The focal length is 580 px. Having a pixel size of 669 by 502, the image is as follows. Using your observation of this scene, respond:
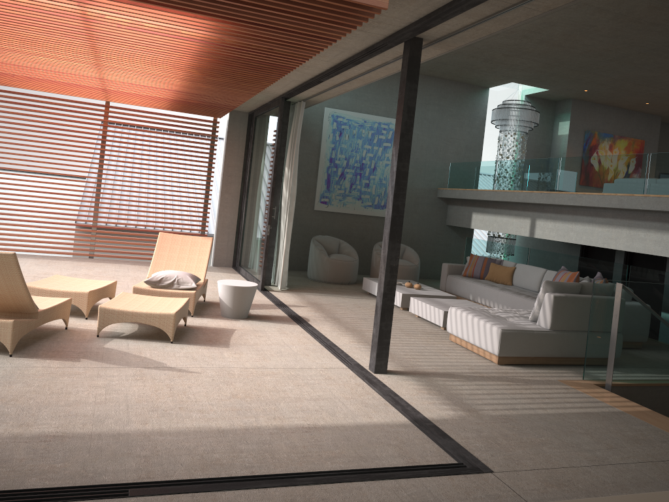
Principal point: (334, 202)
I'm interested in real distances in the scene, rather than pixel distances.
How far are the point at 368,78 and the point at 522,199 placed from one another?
4.20 metres

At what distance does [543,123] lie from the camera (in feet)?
43.6

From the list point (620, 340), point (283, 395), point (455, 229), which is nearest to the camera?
point (283, 395)

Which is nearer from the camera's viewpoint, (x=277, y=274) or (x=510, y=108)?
(x=277, y=274)

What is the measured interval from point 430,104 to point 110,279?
731cm

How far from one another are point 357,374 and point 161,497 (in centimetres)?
249

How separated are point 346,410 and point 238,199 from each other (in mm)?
7289

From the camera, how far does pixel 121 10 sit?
4.53m

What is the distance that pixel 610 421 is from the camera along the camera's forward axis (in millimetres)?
4439

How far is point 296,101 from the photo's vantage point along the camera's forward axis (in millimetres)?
9124

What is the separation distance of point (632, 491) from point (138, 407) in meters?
3.02

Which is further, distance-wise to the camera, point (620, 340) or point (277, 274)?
point (277, 274)

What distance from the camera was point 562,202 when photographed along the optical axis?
8827 mm

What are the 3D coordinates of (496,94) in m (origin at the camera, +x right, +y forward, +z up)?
(3.65, 12.97, 2.43)

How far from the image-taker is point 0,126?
31.7 feet

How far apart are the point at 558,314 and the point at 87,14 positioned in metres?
5.23

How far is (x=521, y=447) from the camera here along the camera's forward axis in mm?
3735

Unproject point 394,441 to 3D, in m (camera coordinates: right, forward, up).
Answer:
(0.38, 3.66, -1.51)

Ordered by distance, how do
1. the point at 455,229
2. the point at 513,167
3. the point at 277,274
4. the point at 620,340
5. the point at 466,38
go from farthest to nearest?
the point at 455,229 > the point at 513,167 > the point at 277,274 > the point at 620,340 > the point at 466,38

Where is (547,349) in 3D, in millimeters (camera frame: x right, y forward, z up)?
(2170, 5890, -1497)

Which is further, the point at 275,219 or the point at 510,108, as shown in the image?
the point at 510,108

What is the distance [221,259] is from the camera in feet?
35.8

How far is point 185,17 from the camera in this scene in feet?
15.0
